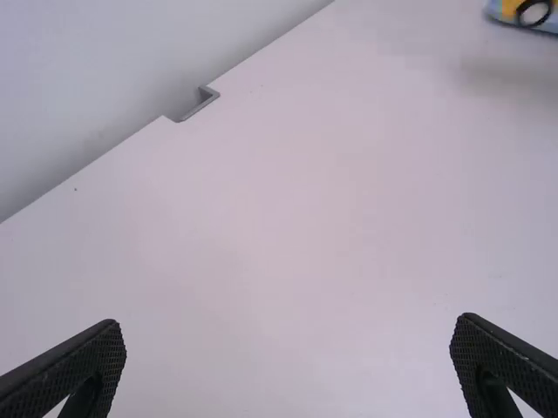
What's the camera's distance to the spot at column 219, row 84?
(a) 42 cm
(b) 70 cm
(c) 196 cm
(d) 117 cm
a
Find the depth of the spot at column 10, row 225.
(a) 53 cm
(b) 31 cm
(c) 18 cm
b
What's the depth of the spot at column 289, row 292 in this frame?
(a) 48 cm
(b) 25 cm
b
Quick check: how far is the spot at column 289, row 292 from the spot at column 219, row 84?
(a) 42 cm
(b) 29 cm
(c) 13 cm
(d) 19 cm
b
